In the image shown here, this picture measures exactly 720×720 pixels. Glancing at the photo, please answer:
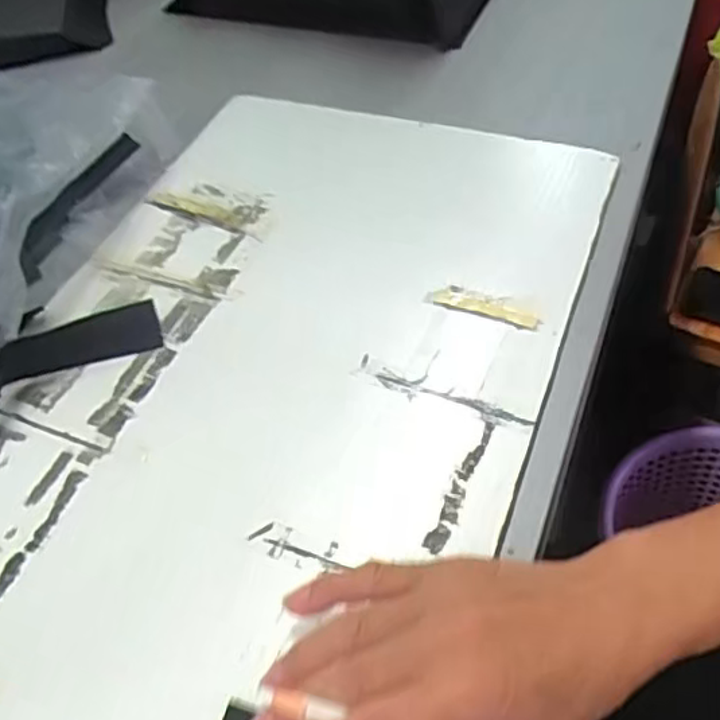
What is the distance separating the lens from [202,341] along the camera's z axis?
1.524 feet

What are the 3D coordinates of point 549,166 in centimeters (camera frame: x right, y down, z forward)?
(13.8, -14.1, 56.0)

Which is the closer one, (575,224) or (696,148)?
(575,224)

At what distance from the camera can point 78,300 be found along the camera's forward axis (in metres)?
0.50

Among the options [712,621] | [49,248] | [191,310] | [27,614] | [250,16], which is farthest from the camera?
[250,16]

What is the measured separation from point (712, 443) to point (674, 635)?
68.2 cm

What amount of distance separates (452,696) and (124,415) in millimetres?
245

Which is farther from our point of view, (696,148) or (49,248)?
(696,148)

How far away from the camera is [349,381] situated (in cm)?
44.0

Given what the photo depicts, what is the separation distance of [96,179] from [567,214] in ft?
1.16

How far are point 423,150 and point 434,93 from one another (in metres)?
0.24

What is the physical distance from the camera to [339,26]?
685 millimetres

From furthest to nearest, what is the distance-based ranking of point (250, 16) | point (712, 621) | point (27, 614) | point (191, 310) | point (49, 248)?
point (250, 16)
point (49, 248)
point (191, 310)
point (27, 614)
point (712, 621)

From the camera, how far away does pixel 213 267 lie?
1.664ft

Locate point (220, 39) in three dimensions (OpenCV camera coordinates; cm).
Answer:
(-13.6, -31.2, 75.5)

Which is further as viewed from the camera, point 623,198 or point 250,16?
point 250,16

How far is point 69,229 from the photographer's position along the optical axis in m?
0.55

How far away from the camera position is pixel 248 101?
597 millimetres

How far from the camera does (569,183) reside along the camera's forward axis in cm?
56.7

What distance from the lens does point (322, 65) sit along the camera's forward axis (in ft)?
2.44

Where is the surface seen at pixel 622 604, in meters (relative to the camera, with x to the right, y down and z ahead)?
(0.104, 0.097, 0.304)

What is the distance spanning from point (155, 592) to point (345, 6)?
0.52 metres

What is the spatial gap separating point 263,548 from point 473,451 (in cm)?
11.8
